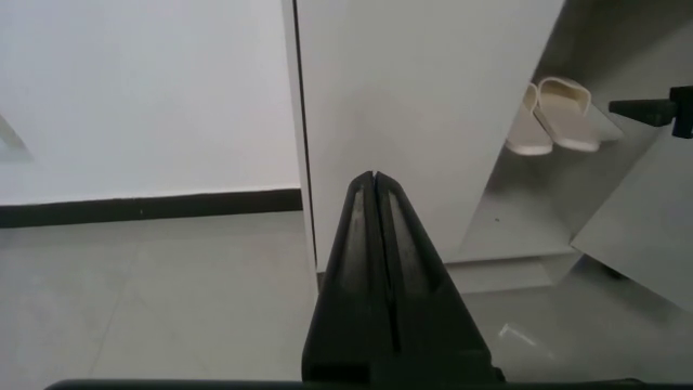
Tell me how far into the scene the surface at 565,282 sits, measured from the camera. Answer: ~65.0 centimeters
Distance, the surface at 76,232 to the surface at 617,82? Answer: ~93.4 centimeters
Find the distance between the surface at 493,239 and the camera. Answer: ~55.6 centimeters
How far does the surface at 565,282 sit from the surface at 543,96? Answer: ~36.1 centimeters
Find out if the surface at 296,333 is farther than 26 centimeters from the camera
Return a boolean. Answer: true
